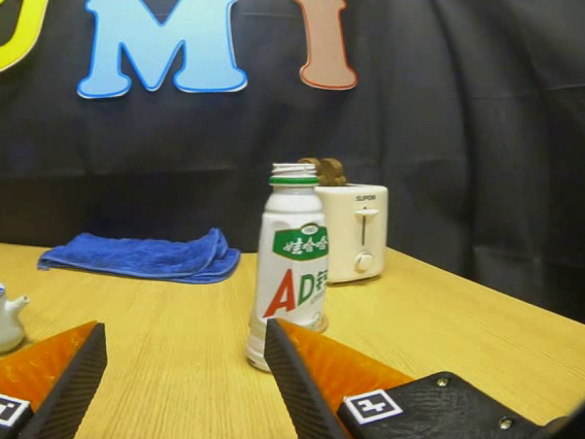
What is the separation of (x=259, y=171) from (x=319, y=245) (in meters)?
0.417

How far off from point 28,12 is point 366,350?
845mm

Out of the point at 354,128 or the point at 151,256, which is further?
the point at 354,128

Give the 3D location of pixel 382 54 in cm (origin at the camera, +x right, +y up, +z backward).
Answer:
(24.7, 42.1, -67.6)

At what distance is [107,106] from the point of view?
478 millimetres

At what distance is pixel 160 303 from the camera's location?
34.0cm

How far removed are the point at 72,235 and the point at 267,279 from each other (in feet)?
1.653

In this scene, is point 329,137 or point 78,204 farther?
point 329,137

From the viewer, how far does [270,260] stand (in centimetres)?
20.8

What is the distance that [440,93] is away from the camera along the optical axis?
28.05 inches

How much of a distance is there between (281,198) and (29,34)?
2.123ft

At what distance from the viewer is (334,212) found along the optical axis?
0.431 metres

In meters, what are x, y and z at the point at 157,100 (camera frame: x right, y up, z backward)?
(-0.229, 0.238, -0.504)

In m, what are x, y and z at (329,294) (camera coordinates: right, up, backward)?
(0.052, -0.109, -0.419)

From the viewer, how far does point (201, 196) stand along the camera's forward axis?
57.7cm

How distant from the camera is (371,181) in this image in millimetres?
704

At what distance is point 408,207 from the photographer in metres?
0.726

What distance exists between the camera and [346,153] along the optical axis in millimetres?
675

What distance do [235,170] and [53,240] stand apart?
0.393 metres

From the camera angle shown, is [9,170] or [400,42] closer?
[9,170]

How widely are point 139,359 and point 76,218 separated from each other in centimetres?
43.3
